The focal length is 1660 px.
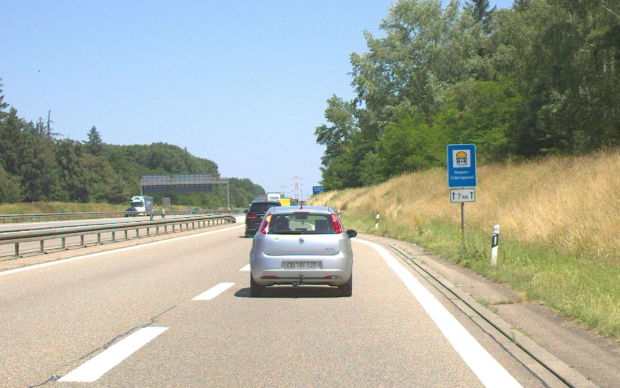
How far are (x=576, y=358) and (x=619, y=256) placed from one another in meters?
12.6

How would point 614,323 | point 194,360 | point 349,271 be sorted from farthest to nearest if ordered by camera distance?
point 349,271 → point 614,323 → point 194,360

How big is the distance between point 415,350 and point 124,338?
11.1ft

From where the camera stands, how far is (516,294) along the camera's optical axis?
26070 mm

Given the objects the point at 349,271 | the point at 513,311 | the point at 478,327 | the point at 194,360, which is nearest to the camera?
the point at 194,360

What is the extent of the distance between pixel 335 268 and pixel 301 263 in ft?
1.69

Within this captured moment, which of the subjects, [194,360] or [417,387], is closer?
[417,387]

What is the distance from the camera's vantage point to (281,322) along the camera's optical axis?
2044 centimetres

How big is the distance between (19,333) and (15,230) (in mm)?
28076

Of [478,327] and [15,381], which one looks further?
[478,327]

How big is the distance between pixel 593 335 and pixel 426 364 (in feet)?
11.4

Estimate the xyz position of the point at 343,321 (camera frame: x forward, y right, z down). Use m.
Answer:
(21.07, 0.43, 1.61)

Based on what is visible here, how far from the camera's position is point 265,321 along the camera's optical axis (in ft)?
69.2

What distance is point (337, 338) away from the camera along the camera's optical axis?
18.4 meters

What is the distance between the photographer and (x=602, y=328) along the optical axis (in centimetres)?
1890

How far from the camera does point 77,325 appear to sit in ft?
65.8

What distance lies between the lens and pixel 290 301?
25.1 metres

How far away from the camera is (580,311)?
2096cm

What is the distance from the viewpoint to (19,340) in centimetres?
1817

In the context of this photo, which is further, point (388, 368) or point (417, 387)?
point (388, 368)

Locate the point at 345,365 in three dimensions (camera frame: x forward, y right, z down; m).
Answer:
(15.46, 0.34, 1.59)

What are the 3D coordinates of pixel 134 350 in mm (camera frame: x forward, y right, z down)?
(16911, -1796, 1582)

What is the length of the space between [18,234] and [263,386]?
31.2m
